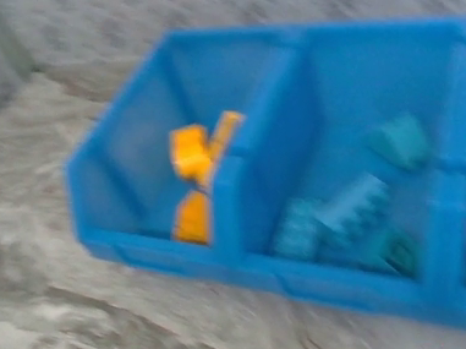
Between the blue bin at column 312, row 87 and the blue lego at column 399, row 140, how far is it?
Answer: The blue lego at column 399, row 140 and the blue bin at column 312, row 87 sit about 9.7 centimeters from each other.
